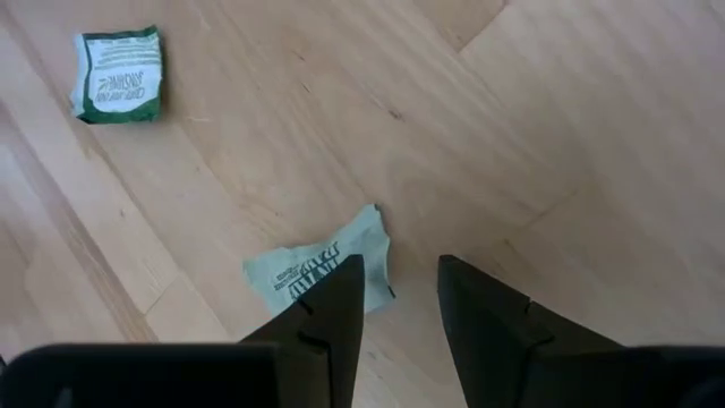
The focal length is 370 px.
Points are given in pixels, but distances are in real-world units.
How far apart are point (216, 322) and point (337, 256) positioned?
76 mm

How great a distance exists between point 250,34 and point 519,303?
114mm

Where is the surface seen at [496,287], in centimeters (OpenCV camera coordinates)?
(2.9, 1.8, 8.1)

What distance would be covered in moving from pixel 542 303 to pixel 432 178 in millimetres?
45

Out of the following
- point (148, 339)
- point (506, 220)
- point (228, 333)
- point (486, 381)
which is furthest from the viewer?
point (148, 339)

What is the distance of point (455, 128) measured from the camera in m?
0.10

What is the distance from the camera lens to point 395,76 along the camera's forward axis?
103 mm

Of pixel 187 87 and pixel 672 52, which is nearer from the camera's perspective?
pixel 672 52

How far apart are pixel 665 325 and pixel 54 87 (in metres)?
0.26

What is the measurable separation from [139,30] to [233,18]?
0.05 meters

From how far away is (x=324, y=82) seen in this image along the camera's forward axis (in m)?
0.11

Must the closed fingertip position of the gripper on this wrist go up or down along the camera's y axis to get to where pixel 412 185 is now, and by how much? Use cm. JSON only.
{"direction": "up", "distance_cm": 2.5}

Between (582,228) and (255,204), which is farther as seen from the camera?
(255,204)

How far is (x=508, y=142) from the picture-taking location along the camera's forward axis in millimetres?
93

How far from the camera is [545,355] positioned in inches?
2.15

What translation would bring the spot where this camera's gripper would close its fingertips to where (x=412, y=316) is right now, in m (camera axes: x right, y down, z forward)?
(0.005, 0.016, 0.006)

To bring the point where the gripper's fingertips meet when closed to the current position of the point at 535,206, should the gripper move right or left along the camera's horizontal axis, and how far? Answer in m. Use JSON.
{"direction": "right", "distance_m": 0.033}

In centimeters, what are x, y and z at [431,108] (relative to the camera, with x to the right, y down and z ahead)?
(1.8, -2.7, 10.0)

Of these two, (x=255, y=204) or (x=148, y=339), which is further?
(x=148, y=339)

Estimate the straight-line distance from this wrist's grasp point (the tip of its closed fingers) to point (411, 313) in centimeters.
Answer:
1.7

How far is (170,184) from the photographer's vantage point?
15.4cm

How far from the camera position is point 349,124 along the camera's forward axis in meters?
0.11

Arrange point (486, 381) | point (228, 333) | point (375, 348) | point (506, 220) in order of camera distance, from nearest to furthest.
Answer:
point (486, 381), point (506, 220), point (375, 348), point (228, 333)

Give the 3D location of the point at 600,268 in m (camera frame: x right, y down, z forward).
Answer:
(0.058, 0.015, 0.090)

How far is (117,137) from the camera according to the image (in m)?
0.16

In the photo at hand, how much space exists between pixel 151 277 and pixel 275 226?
0.279 ft

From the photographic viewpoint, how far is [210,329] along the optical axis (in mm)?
162
